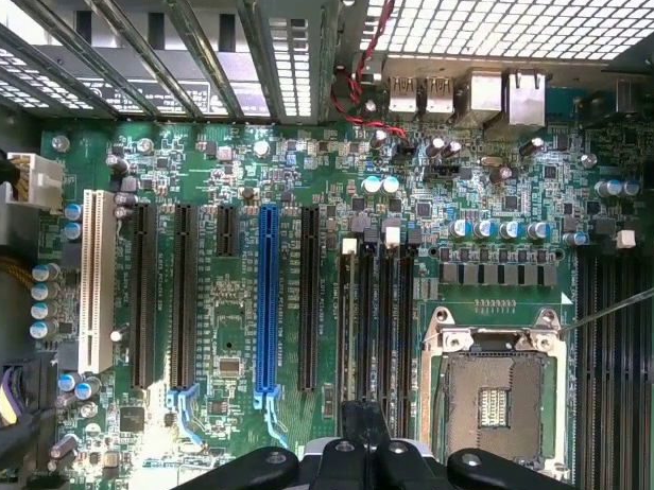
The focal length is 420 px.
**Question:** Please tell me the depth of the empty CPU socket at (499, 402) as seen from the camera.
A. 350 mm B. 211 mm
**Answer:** B

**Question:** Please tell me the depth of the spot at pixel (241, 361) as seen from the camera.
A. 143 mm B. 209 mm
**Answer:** B

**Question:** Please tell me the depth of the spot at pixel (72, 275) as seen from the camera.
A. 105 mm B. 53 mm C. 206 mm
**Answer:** C

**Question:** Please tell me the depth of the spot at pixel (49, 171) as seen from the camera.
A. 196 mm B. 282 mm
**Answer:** A

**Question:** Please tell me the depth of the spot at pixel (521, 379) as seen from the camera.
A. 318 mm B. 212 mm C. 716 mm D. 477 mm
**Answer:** B

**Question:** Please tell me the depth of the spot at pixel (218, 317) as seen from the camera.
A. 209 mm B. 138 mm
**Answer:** A

